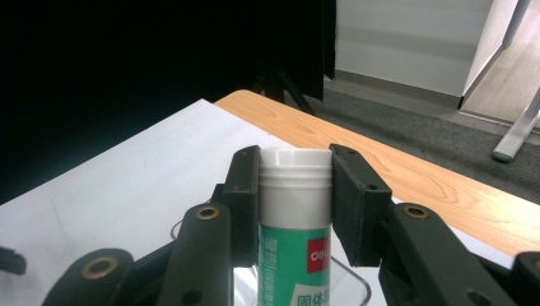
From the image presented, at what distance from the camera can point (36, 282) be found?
297 millimetres

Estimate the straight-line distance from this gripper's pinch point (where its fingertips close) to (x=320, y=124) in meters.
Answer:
0.373

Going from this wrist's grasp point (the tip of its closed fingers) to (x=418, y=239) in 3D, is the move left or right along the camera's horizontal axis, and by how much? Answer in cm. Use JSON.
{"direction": "right", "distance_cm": 2.3}

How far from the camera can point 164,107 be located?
103.3 cm

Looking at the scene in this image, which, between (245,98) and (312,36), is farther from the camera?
(312,36)

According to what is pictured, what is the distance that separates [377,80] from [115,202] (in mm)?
1660

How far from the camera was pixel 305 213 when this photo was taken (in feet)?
0.289

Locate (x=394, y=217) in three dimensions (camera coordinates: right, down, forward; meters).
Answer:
(0.030, 0.016, 0.067)

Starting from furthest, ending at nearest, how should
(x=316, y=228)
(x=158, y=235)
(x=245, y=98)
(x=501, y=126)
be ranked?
(x=501, y=126) → (x=245, y=98) → (x=158, y=235) → (x=316, y=228)

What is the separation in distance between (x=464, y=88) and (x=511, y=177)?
501 mm

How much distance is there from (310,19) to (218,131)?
1.024 metres

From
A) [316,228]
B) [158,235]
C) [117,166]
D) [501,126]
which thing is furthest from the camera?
[501,126]

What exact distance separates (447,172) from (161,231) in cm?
36.4

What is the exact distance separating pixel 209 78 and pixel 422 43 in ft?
3.573

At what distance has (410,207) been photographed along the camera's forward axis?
0.070 metres

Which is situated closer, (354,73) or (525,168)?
(525,168)

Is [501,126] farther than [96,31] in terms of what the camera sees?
Yes

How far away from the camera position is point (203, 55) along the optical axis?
43.30 inches

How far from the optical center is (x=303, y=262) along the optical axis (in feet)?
0.290

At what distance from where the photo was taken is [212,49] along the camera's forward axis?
1124 mm

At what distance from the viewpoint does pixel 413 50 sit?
145.2 cm

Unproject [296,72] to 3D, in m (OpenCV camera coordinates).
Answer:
(0.141, -0.427, 1.468)

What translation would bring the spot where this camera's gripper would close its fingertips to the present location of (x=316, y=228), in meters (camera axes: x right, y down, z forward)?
(0.006, 0.018, -0.023)

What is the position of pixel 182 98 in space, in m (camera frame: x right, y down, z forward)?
(-0.341, -0.212, 1.088)

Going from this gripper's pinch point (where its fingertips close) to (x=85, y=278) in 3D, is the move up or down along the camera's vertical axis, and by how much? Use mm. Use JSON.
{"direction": "down", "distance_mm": 18}

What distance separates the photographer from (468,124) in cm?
137.5

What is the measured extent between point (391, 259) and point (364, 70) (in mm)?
1833
